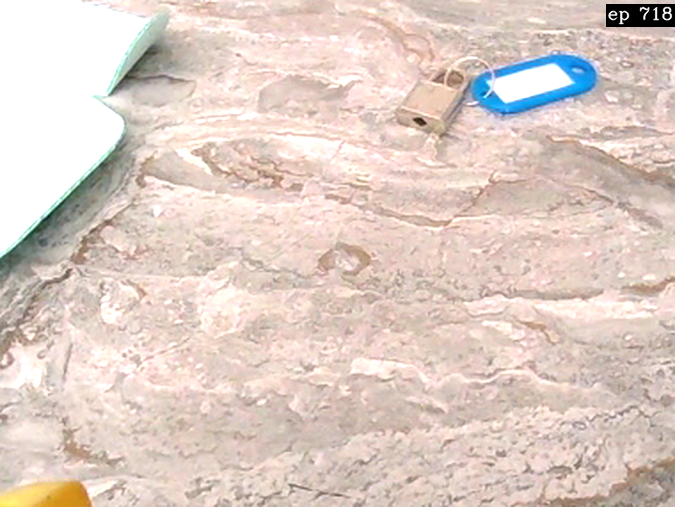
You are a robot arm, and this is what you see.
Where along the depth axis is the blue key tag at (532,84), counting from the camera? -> 0.239 m from the camera.
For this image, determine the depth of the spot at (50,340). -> It's about 0.193 m away.
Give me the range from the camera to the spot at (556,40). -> The camera is 0.261 m from the spot at (556,40).
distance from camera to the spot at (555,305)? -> The spot at (555,305) sits about 0.185 m away.
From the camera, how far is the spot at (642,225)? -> Its depth is about 0.200 m.
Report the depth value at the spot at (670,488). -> I'd estimate 0.150 m.
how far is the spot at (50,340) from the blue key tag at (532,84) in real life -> It's about 0.172 m.
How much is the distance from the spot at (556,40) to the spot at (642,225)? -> Roughly 0.097 m.
